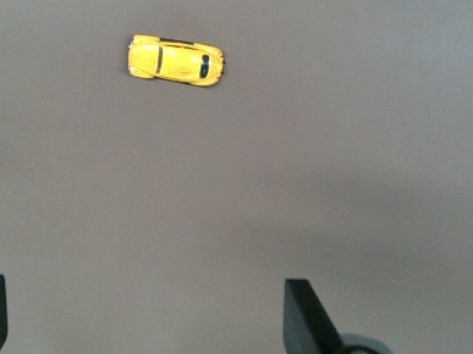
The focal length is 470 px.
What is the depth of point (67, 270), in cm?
60.6
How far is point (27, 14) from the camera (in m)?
0.553
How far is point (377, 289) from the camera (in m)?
0.583
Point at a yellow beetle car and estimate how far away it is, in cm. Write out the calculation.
Position in the image: (175, 62)
Endpoints: (127, 54), (222, 68)
Size in the image = sqrt((222 - 127)^2 + (68 - 54)^2) = 96 px
Physical size: about 10.8 cm
Distance from the camera = focal length * physical size / size in the image = 470 * 10.8 / 96 = 52.9 cm
